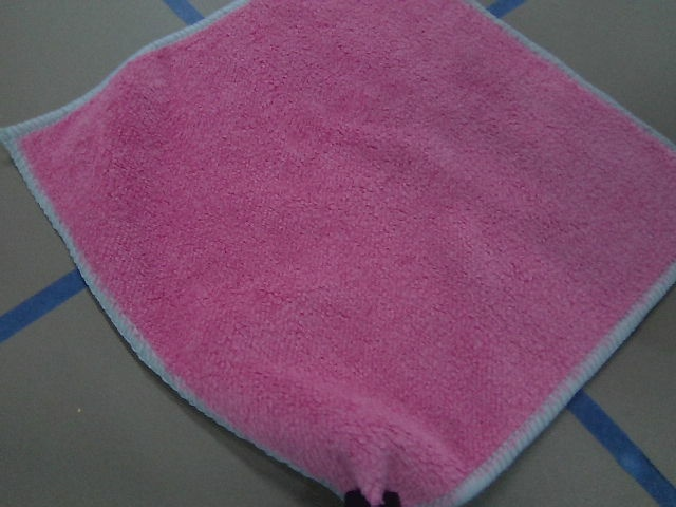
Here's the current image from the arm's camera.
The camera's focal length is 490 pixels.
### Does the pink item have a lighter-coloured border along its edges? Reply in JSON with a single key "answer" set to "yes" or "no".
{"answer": "yes"}

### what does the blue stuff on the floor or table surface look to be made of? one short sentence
It looks like strips of blue adhesive tape.

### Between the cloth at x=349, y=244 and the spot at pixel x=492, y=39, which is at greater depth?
the spot at pixel x=492, y=39

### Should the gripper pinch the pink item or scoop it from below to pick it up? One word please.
Pinch

